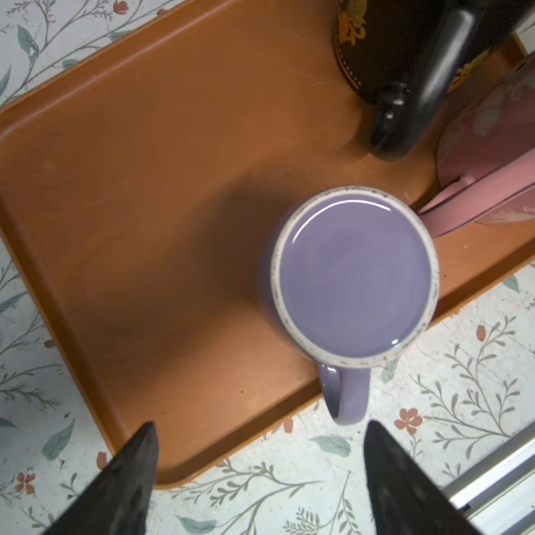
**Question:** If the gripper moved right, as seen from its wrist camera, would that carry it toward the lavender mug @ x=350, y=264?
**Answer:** yes

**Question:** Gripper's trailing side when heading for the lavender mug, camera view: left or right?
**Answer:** left

